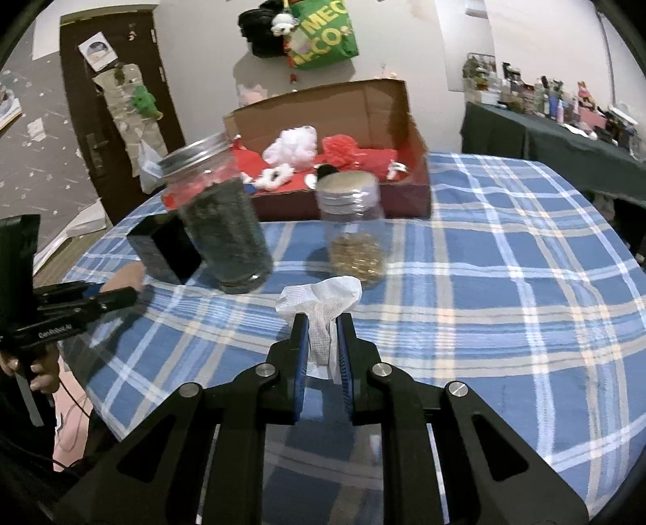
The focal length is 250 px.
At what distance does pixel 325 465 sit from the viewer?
0.299 feet

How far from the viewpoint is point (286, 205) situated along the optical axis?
0.259m

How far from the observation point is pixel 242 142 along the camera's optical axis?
488mm

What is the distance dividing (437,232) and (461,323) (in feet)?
0.341

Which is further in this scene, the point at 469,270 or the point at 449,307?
the point at 469,270

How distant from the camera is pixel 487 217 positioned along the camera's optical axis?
0.717 feet

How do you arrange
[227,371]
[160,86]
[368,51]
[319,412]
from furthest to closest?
[160,86] → [368,51] → [227,371] → [319,412]

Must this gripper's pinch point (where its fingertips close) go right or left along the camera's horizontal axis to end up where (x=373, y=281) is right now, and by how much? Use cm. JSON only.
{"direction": "right", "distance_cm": 3.8}

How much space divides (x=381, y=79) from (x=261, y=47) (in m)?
1.003

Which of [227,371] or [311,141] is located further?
[311,141]

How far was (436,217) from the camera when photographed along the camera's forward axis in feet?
0.776

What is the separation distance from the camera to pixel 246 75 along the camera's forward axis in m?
1.131

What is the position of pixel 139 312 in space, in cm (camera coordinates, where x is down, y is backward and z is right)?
(5.8, -20.8, -19.2)

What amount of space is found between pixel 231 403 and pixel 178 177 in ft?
0.464

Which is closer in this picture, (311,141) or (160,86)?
(311,141)

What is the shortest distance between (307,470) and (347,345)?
0.240 feet

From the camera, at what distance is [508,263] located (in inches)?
6.48

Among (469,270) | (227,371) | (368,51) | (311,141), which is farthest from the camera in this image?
(368,51)

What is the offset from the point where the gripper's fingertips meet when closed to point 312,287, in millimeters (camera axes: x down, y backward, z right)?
(-20, -10, -6)

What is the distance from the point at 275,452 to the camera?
0.099 meters

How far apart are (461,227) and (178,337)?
0.906 feet

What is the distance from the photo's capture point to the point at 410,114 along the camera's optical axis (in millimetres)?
334

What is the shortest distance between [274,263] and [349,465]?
0.580 feet

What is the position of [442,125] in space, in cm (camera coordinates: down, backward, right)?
(-70.2, -107.9, 64.8)

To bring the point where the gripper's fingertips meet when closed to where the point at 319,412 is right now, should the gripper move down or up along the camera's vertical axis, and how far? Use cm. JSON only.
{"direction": "down", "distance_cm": 4.7}

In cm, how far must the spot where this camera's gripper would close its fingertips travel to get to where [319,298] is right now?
1.5

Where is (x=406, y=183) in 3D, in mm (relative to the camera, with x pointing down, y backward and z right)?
(-68, -212, 79)
